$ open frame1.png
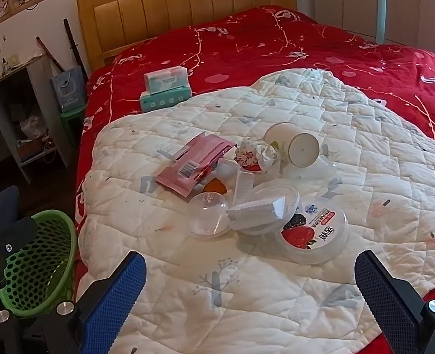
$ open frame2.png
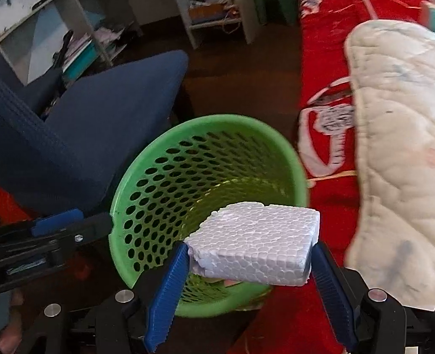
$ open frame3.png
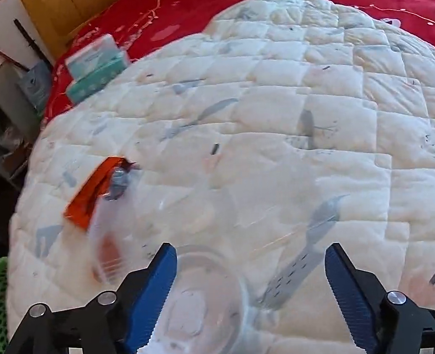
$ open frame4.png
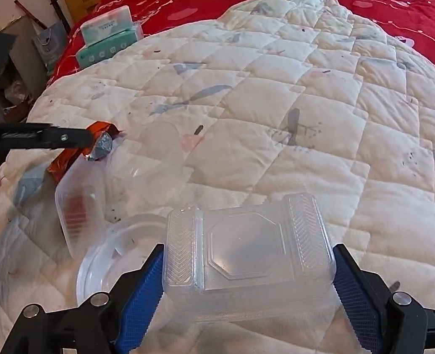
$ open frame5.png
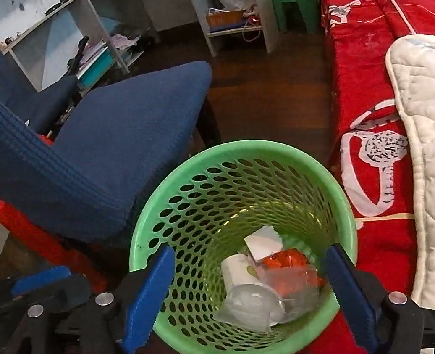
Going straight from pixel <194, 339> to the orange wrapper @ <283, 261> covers 8.6in.
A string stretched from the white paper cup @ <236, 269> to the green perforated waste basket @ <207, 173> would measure 7.2in.
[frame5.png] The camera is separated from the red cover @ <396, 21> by 13.5in.
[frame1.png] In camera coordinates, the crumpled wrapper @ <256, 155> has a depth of 14.1in.
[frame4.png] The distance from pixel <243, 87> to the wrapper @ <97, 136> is 6.9in.
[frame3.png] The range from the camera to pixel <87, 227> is 8.9in.
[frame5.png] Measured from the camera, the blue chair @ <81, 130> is 21.9in away.
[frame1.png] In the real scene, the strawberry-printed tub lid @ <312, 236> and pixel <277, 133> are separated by 7.4in, point to point.
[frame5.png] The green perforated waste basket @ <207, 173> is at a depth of 14.2in.
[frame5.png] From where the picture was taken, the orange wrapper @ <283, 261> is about 16.1in away.
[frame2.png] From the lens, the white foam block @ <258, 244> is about 4.5in away.
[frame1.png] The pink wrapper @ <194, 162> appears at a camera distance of 15.9in.
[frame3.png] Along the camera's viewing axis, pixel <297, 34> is 15.3in out.
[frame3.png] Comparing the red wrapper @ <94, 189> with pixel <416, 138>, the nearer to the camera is pixel <416, 138>.
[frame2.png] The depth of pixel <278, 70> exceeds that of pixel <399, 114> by 37.5in.
